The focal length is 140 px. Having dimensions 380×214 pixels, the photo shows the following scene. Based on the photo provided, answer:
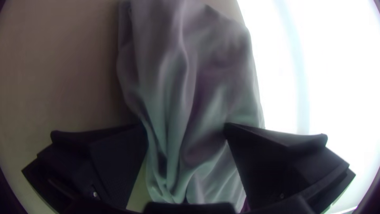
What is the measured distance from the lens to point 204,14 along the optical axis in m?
0.110

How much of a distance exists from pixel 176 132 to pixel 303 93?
1.753 ft

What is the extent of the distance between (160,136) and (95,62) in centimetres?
6.8

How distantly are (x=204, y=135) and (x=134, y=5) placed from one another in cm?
10.4

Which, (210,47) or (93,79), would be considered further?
(210,47)

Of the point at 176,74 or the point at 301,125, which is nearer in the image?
the point at 176,74

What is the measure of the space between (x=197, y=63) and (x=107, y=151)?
0.268ft

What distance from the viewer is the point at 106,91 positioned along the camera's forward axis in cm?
8.3

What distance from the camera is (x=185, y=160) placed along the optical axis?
8.2cm

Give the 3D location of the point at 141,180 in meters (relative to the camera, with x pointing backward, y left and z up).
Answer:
(-0.087, 0.039, -0.072)

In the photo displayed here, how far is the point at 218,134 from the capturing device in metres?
0.095

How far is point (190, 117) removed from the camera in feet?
0.292

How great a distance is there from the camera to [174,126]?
0.080 m

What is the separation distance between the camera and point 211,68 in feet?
0.344

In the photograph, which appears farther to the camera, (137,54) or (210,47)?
(210,47)

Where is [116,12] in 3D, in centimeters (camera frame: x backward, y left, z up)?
(-8.7, 6.2, 6.5)

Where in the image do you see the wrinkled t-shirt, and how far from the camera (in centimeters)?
(178, 79), 8.1 centimeters

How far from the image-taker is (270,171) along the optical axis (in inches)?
1.96
